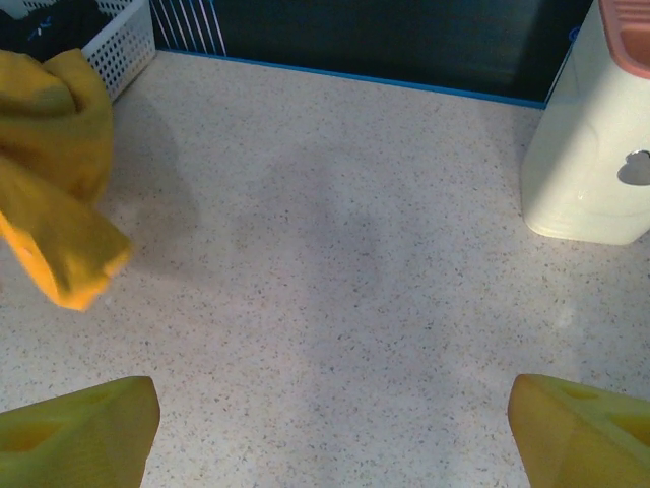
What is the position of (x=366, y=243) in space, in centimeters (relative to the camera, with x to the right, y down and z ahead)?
(4.4, -0.5, 44.1)

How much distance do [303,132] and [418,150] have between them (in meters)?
0.156

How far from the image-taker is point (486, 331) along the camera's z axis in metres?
0.381

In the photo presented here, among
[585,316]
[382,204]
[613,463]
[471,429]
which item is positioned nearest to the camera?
[613,463]

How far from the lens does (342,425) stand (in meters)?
0.347

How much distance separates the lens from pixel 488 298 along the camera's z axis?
39.9 cm

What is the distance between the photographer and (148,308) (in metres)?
0.418

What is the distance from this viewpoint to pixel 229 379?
37.5cm

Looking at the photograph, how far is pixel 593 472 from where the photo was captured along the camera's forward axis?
6.6 centimetres

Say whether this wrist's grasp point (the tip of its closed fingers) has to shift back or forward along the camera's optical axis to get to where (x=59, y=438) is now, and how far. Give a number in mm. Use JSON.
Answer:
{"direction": "back", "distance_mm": 29}

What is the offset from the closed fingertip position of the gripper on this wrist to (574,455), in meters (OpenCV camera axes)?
(0.043, 0.003, -0.022)

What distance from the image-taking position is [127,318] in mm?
414

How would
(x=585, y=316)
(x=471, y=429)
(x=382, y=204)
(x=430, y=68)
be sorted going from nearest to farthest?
(x=471, y=429) < (x=585, y=316) < (x=382, y=204) < (x=430, y=68)

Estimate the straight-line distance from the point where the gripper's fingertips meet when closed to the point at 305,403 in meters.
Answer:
0.287

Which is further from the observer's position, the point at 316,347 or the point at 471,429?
the point at 316,347

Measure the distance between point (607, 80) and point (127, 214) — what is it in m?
0.498

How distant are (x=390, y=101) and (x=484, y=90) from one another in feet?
0.457

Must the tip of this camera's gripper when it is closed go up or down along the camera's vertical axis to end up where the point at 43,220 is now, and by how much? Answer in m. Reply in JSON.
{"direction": "up", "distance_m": 0.050}

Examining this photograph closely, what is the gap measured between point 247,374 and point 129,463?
305 mm

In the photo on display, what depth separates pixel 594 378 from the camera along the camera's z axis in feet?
1.154

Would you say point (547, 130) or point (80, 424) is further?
point (547, 130)

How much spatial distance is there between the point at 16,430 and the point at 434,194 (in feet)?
1.473

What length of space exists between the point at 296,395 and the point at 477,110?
0.434 metres

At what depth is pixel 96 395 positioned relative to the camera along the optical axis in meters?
0.080

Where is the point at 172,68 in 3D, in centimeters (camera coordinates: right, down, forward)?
(-24.9, -28.9, 63.5)

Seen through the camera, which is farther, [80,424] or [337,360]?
[337,360]

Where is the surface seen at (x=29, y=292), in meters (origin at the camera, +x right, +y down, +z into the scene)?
(-0.331, 0.049, 0.439)
